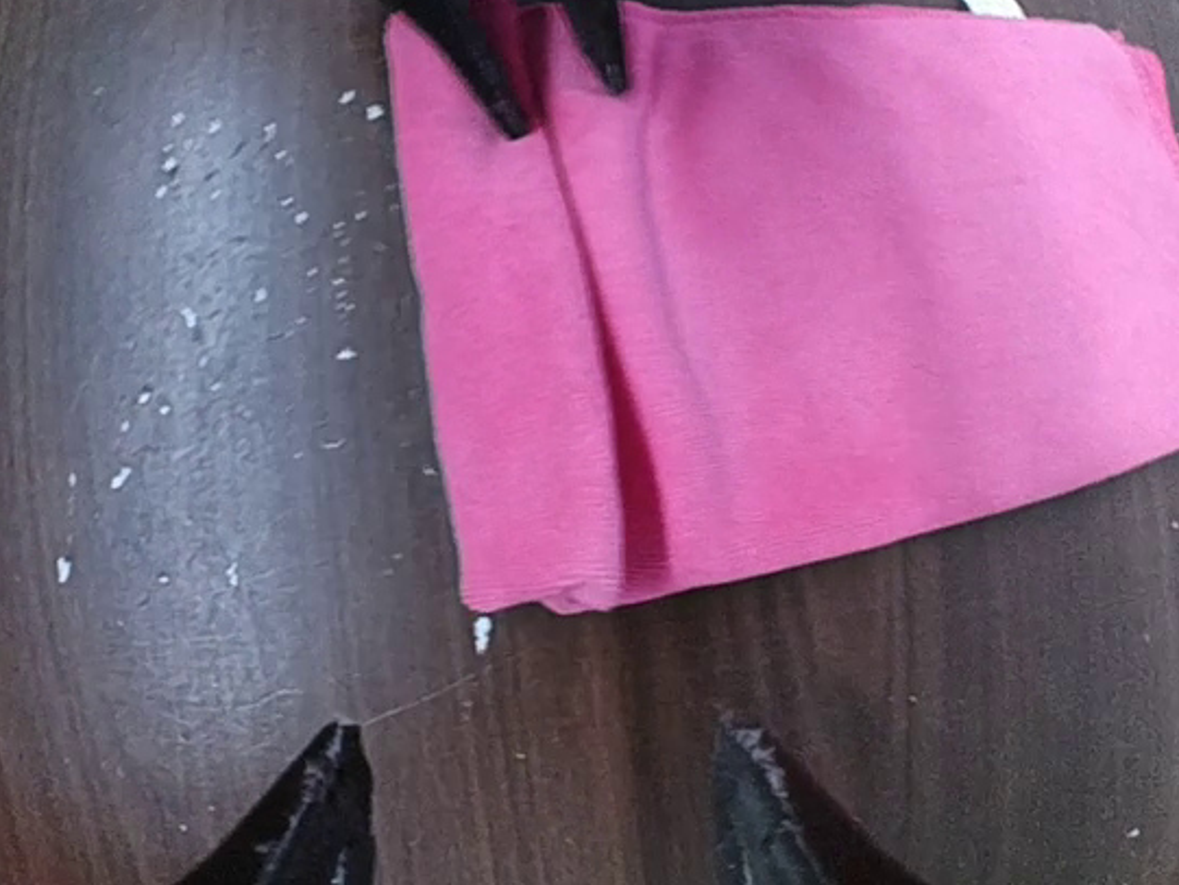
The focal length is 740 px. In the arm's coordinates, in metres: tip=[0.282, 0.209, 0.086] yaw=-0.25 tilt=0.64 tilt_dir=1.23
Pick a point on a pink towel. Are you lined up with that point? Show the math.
Pink towel: pixel (866, 282)
Where the gripper would land, going straight down: (523, 661)
Offset right in the picture ≈ 0.089 m
Offset up in the picture ≈ 0.090 m
Picture right, in the arm's axes = (cos(yaw), sin(yaw)) = (cos(-0.25), sin(-0.25)) = (0.969, -0.247)
Picture up, in the arm's axes = (-sin(yaw), cos(yaw)) = (0.247, 0.969)
Move = offset right × picture right + offset up × picture up = 0.089 × (0.969, -0.247) + 0.090 × (0.247, 0.969) = (0.108, 0.065) m
New position = tip + move = (0.282, 0.209) + (0.108, 0.065) = (0.390, 0.274) m
Length of the move = √(0.108² + 0.065²) = 0.126 m
Lined up (within 0.02 m)? 0.126 ≥ 0.02, so no
